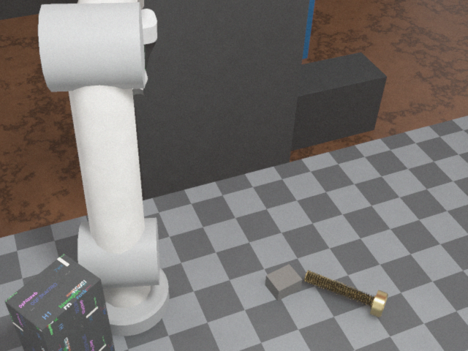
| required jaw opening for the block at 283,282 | 5.0cm |
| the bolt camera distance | 88.2cm |
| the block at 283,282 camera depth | 89.0cm |
